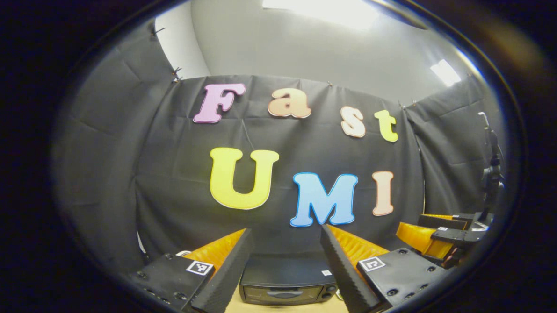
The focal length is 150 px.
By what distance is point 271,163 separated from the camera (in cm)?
75.4

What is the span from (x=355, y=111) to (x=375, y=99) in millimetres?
348

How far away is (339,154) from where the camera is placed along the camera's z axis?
79.8cm

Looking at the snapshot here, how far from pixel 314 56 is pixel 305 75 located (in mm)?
455

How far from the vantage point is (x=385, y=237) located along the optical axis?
2.093 feet

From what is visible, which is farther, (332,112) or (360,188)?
(332,112)

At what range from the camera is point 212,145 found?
757 millimetres

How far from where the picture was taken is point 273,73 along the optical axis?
2.221m

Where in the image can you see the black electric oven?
(284, 283)

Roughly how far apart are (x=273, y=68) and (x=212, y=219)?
254.1 centimetres

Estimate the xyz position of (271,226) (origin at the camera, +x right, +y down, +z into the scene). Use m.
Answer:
(-0.036, 0.387, 0.653)

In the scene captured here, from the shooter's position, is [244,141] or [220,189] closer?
[220,189]

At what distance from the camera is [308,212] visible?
0.677 m

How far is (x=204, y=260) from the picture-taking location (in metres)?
0.070

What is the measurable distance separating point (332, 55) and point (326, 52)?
108mm

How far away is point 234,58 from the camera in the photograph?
1.962 meters

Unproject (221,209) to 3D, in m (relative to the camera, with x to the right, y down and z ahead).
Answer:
(-0.279, 0.295, 0.653)

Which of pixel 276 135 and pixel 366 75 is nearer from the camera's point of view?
pixel 276 135
